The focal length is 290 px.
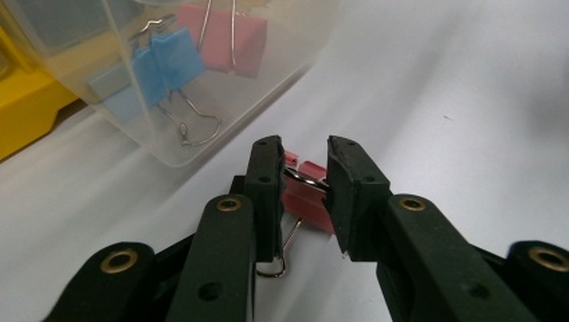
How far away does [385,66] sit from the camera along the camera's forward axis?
0.644 feet

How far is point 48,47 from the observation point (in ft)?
0.341

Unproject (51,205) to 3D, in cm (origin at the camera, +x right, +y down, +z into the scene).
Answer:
(-9.5, 1.9, 11.8)

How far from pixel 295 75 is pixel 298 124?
0.132 feet

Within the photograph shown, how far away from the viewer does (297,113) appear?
160mm

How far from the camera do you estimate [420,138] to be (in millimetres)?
160

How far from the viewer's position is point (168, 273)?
0.210 ft

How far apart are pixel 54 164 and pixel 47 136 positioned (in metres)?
0.019

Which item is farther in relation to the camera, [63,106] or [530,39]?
[530,39]

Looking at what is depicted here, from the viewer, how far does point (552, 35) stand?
246mm

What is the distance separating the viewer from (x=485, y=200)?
0.140 metres

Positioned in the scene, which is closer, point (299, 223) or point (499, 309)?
point (499, 309)

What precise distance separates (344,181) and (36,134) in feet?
0.465

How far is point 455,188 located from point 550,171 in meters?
0.062

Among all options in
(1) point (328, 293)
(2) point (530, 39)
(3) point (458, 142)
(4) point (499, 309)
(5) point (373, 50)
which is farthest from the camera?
(2) point (530, 39)

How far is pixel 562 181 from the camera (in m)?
0.153

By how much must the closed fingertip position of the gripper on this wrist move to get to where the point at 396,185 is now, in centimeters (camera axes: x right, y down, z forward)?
(4.4, 0.6, 2.7)

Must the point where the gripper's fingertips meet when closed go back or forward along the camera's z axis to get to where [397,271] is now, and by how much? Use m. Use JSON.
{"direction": "back", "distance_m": 0.047}

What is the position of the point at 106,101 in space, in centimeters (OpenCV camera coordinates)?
(-6.6, -2.2, 10.8)

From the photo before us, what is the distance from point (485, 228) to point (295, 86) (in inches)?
4.75

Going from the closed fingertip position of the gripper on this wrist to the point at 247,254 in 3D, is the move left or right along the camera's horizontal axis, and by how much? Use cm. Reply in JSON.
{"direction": "left", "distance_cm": 1.8}

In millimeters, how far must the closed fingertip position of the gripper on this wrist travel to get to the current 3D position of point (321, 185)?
14

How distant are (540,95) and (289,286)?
21.3 cm

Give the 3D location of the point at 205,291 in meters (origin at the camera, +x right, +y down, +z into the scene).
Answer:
(-0.013, 0.023, 0.050)

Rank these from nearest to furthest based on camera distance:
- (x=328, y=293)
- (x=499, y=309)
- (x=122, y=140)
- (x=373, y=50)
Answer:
(x=499, y=309), (x=328, y=293), (x=122, y=140), (x=373, y=50)

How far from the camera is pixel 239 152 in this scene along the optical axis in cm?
14.0
